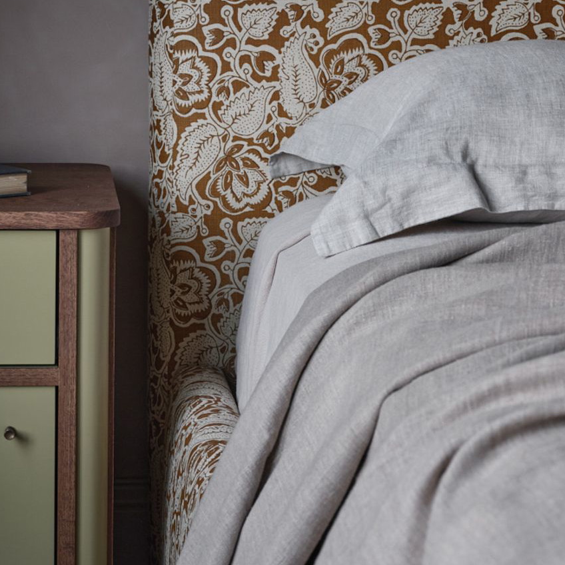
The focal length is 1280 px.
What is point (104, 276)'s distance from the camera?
1603mm

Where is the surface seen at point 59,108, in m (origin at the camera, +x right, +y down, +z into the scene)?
(-0.36, -0.28, 2.02)

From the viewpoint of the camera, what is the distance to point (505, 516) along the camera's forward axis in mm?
800

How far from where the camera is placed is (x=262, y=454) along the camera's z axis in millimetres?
1192

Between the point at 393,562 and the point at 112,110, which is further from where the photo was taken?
the point at 112,110

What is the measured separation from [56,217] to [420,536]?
2.67ft

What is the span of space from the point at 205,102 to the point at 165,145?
0.29 feet

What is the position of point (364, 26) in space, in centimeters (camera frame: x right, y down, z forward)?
(12, -39, 192)

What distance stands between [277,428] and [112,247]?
0.51 metres

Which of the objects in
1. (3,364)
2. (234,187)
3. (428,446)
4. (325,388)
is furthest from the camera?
(234,187)

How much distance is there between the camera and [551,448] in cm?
85

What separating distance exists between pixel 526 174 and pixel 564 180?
44 mm

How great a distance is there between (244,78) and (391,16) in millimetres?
241

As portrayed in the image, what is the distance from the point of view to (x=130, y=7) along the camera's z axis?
2018 millimetres

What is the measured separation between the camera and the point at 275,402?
1.19 meters

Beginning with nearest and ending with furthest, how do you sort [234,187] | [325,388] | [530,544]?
[530,544] → [325,388] → [234,187]

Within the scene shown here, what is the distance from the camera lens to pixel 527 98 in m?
1.54

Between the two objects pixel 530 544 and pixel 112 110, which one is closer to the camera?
pixel 530 544

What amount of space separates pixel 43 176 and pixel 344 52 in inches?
19.3

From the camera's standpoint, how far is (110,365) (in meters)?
1.64

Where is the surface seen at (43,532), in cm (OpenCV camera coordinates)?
(-31, 32, 164)

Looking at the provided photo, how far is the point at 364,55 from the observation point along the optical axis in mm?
1928

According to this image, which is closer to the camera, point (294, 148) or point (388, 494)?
point (388, 494)
